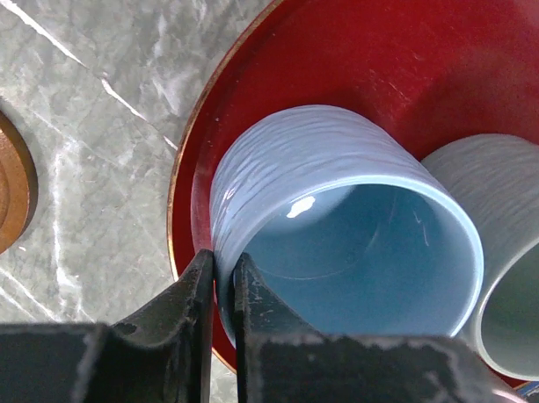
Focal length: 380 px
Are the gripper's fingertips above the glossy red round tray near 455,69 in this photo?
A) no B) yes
A
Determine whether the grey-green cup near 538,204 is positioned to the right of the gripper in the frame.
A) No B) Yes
B
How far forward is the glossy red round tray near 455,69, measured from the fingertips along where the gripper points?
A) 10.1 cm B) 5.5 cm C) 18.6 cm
A
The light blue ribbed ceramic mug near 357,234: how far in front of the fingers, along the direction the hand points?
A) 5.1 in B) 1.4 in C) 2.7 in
B
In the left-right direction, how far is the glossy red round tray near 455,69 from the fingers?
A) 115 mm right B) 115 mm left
A
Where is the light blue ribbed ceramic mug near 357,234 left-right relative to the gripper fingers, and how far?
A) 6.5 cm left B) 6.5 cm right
B
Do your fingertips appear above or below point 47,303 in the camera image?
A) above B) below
A
